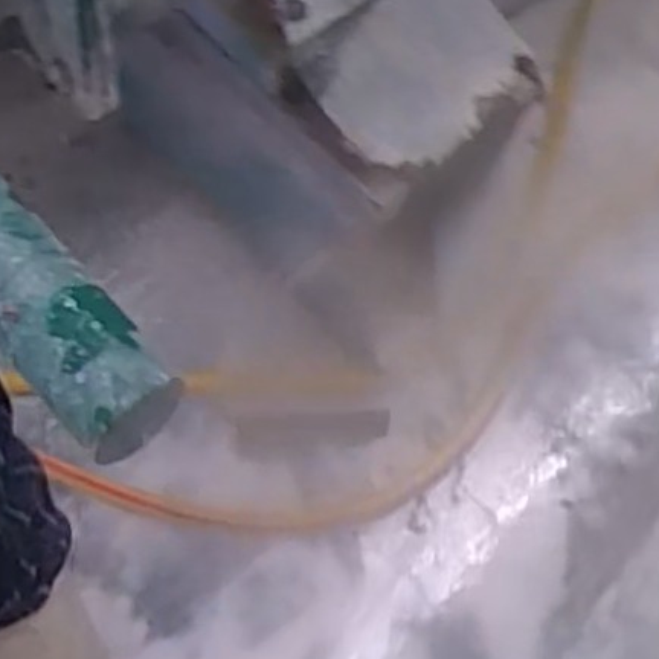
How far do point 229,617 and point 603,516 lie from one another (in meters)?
0.49

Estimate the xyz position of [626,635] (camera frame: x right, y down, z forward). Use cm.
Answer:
(36.8, 38.0, 141.1)

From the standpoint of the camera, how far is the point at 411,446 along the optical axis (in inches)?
57.98

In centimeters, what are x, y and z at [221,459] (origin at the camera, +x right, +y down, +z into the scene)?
(-13.9, 16.9, 144.3)

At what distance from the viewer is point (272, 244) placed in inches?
57.65

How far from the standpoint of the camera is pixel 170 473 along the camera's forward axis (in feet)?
4.66

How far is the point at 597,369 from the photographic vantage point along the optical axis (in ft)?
5.14

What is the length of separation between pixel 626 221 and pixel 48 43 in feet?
3.27

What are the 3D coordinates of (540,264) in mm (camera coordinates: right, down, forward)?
(308, -94, 1666)

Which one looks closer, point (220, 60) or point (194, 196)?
point (220, 60)

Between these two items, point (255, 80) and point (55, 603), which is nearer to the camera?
point (55, 603)

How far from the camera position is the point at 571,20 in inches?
72.07

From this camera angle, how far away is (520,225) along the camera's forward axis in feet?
5.57

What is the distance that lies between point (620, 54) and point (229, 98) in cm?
74.2

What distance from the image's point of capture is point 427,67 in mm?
1308

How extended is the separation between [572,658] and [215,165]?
30.42 inches

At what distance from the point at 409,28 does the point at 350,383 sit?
46.0cm

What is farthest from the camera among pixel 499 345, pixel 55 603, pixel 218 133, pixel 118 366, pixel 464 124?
pixel 499 345

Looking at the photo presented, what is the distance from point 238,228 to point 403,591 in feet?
1.68

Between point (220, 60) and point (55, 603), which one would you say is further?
point (220, 60)

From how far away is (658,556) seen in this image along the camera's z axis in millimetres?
1436

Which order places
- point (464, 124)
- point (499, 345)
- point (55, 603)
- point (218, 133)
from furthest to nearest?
1. point (499, 345)
2. point (218, 133)
3. point (464, 124)
4. point (55, 603)

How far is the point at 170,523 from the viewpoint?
4.573 feet
